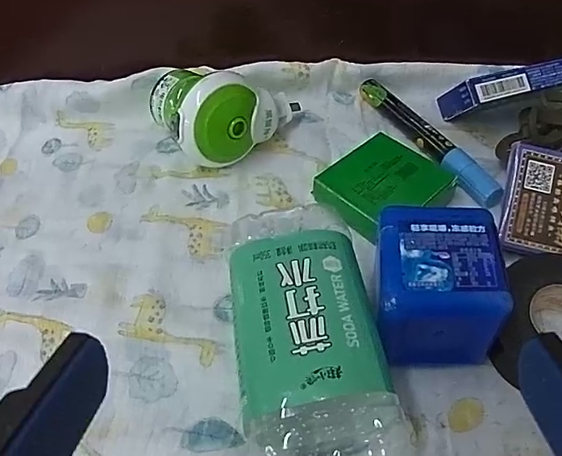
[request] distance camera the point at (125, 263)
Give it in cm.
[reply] 27.6 centimeters
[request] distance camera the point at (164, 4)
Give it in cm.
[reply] 32.2 centimeters
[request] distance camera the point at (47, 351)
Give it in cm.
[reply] 24.0 centimeters
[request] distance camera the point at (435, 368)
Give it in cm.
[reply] 21.5 centimeters
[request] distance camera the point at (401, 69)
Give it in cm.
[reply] 34.7 centimeters
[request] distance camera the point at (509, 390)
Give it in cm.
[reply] 20.3 centimeters
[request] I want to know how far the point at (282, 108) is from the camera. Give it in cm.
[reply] 32.5 centimeters
